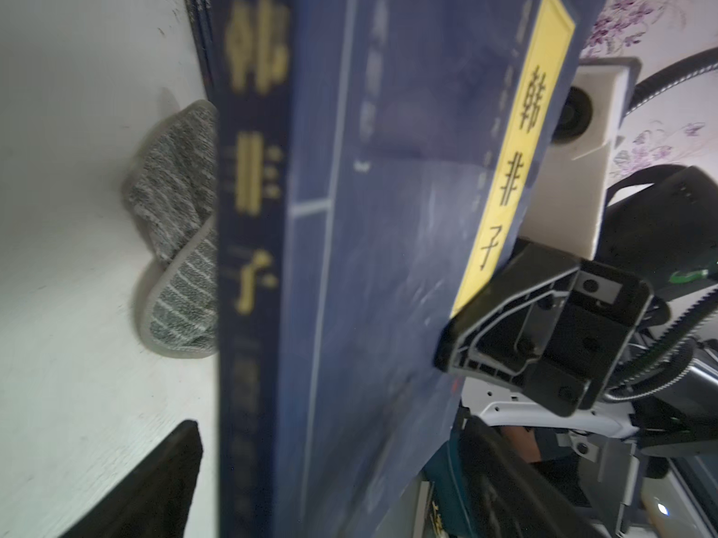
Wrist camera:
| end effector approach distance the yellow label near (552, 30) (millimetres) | 36 |
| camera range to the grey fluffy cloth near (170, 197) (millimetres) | 271 |
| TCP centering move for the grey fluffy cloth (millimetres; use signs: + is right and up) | (-142, +9) |
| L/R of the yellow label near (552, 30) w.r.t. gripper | right |
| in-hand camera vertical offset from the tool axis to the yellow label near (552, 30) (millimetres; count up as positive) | +101 |
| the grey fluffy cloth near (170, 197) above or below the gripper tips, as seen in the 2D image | above |
